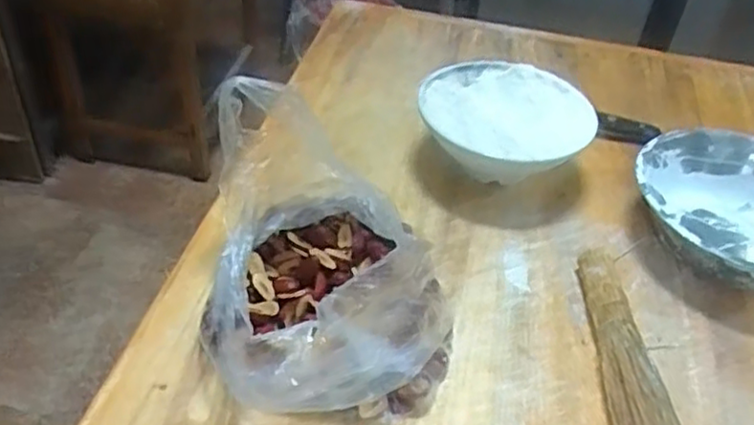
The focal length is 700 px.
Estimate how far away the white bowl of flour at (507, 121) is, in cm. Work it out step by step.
Endpoints: (422, 119), (599, 120)
Actual size ≈ 20.3 cm
Size in pixels = √((599 − 422)² + (120 − 119)²) = 177 px
Depth = focal length × actual size / size in pixels = 700 × 20.3 / 177 = 80.3 cm
